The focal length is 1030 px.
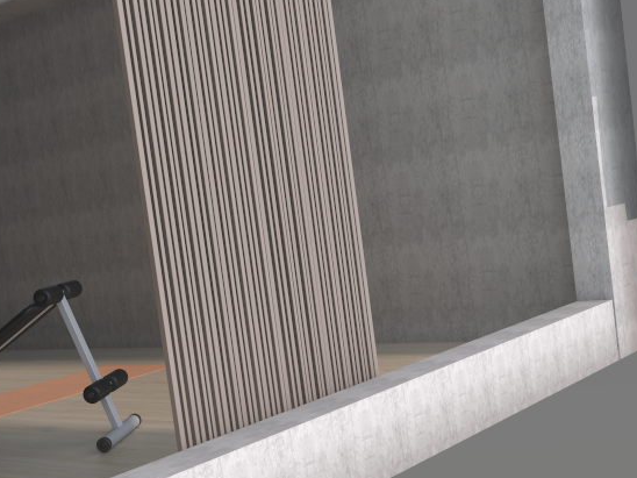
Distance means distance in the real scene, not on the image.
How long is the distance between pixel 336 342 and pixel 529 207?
7.93 ft

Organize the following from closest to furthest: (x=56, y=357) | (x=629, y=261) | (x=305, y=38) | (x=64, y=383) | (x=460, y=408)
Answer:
(x=305, y=38) → (x=460, y=408) → (x=629, y=261) → (x=64, y=383) → (x=56, y=357)

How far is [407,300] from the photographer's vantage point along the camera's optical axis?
255 inches

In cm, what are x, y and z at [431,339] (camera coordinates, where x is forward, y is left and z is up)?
(639, -69, -62)

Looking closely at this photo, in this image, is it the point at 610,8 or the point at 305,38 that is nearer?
the point at 305,38

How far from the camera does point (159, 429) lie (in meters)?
4.77

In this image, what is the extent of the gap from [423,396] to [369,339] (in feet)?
1.00

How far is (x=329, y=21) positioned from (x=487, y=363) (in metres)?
1.52

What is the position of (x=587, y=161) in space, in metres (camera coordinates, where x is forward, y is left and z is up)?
(5.36, -1.35, 0.39)

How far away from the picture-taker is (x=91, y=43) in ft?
26.0

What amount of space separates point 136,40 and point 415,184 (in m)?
3.37

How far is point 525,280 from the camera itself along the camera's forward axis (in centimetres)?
598

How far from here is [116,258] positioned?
8.05 metres

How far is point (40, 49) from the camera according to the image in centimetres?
831

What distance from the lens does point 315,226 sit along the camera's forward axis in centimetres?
380

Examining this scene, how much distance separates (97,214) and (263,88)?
15.6 feet

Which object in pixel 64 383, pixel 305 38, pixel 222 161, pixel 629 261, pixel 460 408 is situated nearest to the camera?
pixel 222 161

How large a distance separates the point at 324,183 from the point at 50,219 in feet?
16.9

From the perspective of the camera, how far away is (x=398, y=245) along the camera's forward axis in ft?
21.2

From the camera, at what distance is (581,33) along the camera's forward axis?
5.31 metres

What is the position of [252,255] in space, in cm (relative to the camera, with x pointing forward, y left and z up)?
(351, 22, -6)

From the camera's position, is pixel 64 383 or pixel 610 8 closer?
pixel 610 8
